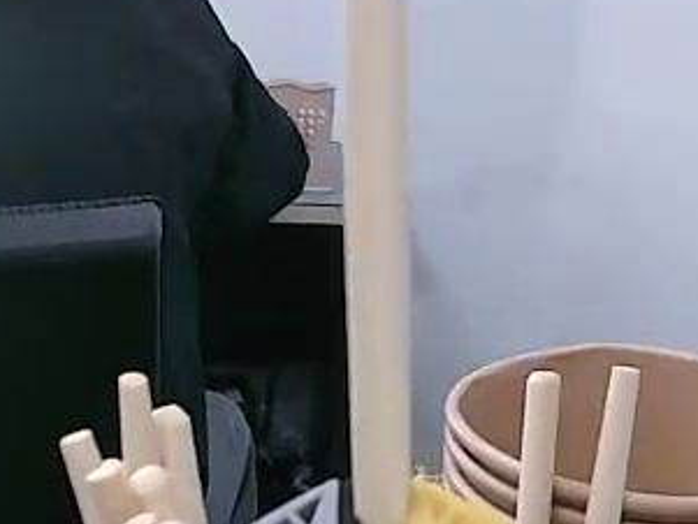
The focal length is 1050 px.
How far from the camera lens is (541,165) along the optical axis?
1.46m

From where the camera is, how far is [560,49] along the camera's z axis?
4.676ft

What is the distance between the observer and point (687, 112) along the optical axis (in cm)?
125.2

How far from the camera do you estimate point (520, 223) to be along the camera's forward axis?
58.79 inches

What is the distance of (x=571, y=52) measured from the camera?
1.41 m
